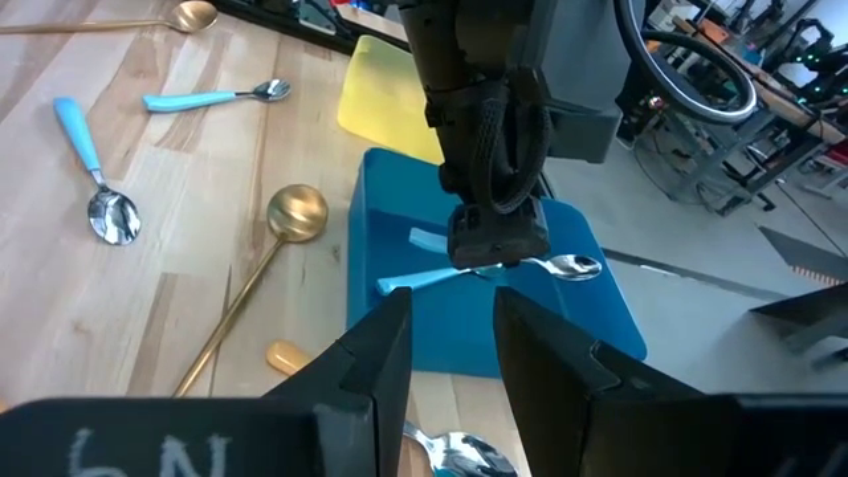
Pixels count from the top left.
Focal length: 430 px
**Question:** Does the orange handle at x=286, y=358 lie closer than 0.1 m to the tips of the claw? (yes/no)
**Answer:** no

